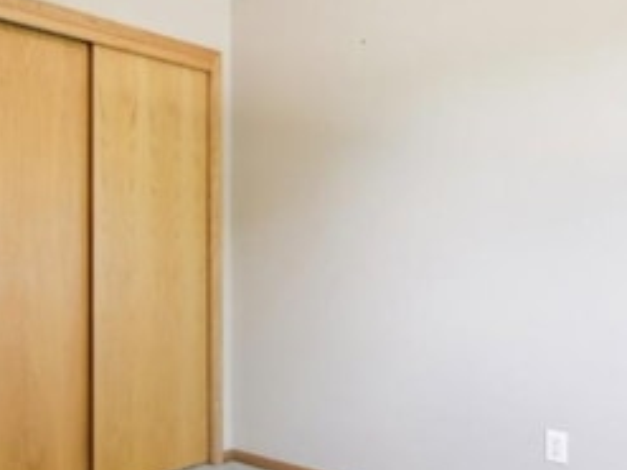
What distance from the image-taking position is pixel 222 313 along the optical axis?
3.65m

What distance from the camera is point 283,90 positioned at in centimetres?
355

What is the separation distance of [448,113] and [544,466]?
1.38 meters

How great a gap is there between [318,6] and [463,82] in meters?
0.80

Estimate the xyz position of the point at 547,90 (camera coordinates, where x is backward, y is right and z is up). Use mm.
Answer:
(-2947, 791, 521)

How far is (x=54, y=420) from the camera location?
284 cm

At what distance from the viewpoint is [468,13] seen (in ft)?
10.2

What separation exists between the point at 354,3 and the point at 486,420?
1828mm

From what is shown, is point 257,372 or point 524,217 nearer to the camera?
point 524,217

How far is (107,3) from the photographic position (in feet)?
9.95

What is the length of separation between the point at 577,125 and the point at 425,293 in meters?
0.82

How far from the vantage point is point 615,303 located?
2.81 meters

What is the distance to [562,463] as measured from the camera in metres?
2.89

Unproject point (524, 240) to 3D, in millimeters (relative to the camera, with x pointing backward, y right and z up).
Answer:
(-2977, 729, -24)

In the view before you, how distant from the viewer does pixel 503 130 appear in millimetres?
3019

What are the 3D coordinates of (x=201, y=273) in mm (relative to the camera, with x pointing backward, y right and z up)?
(-3571, -571, -191)

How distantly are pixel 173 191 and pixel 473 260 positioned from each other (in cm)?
135

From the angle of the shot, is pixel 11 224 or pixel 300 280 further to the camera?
pixel 300 280

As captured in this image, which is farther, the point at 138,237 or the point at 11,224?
the point at 138,237

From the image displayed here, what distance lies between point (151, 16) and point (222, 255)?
3.97 ft

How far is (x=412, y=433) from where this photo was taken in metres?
3.17
